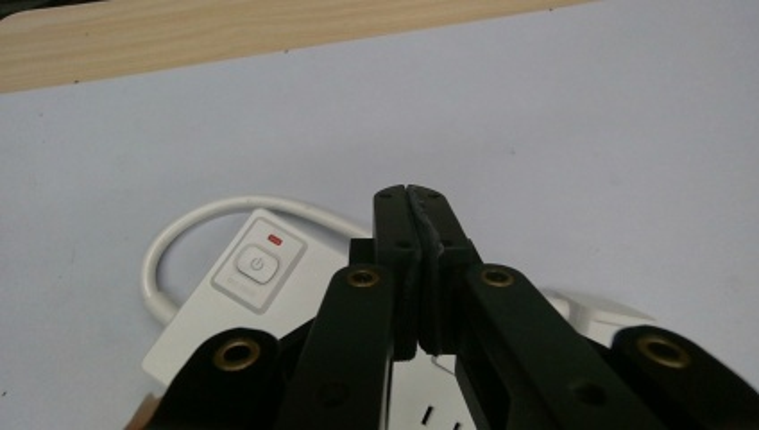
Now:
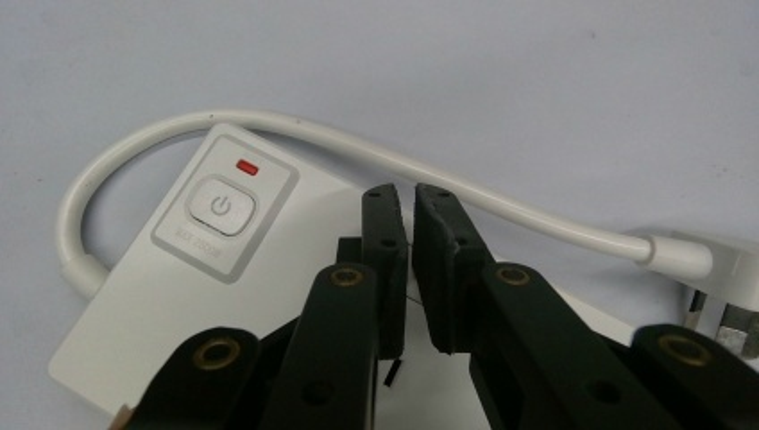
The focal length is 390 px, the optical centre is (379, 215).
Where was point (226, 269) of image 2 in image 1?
[258, 305]
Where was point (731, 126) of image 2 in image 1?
[603, 220]
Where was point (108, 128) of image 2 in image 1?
[174, 203]
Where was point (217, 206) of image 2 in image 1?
[254, 264]
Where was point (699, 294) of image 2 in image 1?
hidden
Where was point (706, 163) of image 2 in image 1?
[585, 245]
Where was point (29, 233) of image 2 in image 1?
[117, 275]
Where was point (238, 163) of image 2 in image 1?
[269, 237]
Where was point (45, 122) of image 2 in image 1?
[132, 198]
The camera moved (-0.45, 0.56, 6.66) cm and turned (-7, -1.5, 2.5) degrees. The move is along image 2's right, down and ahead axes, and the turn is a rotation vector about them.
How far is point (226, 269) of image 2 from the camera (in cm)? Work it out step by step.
Match in image 1: (258, 305)
Lens distortion: small
Corrected for the turn = (258, 305) rotated by (7, 1.5, -2.5) degrees = (274, 260)
Parallax in x = 274 - 226 = 48 px
Pixels from centre = 274 - 379 = -105 px
Depth = (focal length * move right - pixels from centre * move ahead) / parallax = (390 * (-0.45) - (-105) * 6.66) / 48 = (-175.5 - (-699.3)) / 48 = 523.8 / 48 = 10.9 cm
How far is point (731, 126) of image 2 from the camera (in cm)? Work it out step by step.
Match in image 1: (603, 220)
Lens distortion: small
Corrected for the turn = (603, 220) rotated by (7, 1.5, -2.5) degrees = (618, 162)
Parallax in x = 618 - 731 = -113 px
Pixels from centre = 618 - 379 = 239 px
Depth = (focal length * move right - pixels from centre * move ahead) / parallax = (390 * (-0.45) - 239 * 6.66) / (-113) = (-175.5 - 1591.74) / (-113) = -1767.24 / (-113) = 15.6 cm
